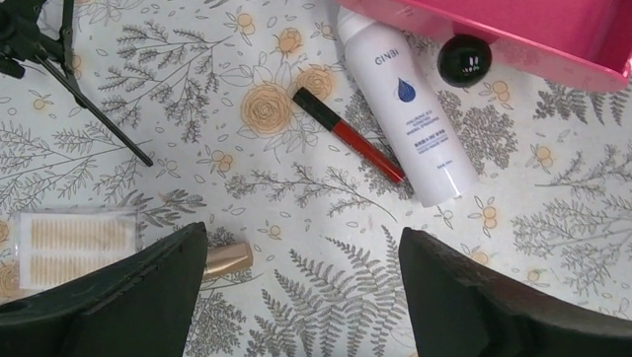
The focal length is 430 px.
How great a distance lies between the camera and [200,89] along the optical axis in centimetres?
32.7

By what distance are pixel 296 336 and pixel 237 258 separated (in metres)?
0.08

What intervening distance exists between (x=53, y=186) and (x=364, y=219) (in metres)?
0.24

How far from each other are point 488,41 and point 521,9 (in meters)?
0.04

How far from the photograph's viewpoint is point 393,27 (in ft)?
0.95

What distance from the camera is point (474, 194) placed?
1.066ft

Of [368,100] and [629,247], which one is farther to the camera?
[629,247]

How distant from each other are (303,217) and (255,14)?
0.530ft

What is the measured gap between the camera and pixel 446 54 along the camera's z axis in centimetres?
24.7

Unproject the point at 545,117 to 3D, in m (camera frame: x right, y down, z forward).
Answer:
(0.175, -0.046, 0.327)

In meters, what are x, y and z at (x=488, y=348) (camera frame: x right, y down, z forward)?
(0.032, 0.032, 0.080)

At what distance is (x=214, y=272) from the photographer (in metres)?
0.31

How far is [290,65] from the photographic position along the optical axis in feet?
1.08

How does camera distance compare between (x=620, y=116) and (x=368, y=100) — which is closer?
(x=368, y=100)

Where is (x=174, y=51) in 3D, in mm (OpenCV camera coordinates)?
(-110, -99, 328)

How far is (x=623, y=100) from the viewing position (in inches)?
12.88

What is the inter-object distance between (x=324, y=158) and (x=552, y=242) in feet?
0.61

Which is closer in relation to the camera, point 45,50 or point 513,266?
point 45,50

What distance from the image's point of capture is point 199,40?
1.078ft

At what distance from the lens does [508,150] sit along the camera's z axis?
32.6 cm

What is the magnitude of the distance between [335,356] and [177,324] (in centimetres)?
22.9
